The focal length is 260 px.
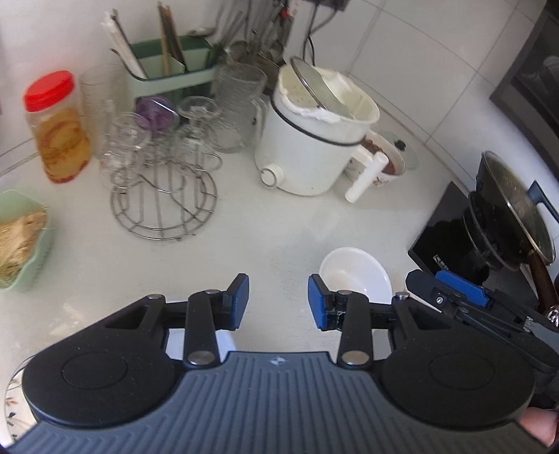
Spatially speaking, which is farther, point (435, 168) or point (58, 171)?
point (435, 168)

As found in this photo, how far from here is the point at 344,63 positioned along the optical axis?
0.82 m

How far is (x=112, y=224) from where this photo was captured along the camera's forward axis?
1.061 feet

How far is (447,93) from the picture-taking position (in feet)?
2.18

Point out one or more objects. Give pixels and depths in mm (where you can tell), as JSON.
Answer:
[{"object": "white tabletop", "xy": [279, 227], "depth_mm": 411}, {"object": "small round white bowl", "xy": [356, 274], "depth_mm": 384}, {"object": "large white plastic bowl", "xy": [223, 343]}]

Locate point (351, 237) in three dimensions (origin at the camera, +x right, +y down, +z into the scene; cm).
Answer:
(12.6, 3.0, 44.4)

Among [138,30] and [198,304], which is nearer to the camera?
[198,304]

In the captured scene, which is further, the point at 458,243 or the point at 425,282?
the point at 458,243

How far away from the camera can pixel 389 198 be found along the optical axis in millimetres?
547

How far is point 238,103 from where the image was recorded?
391 mm

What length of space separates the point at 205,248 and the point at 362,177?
0.28 meters

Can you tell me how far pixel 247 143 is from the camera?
1.528ft

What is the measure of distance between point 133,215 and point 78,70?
0.28 meters

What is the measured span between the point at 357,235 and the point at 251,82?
313mm

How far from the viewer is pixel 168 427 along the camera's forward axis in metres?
0.04

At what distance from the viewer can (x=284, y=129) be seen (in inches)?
14.46

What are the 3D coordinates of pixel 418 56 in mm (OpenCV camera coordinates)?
(474, -555, 668)

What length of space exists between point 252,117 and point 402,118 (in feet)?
2.24
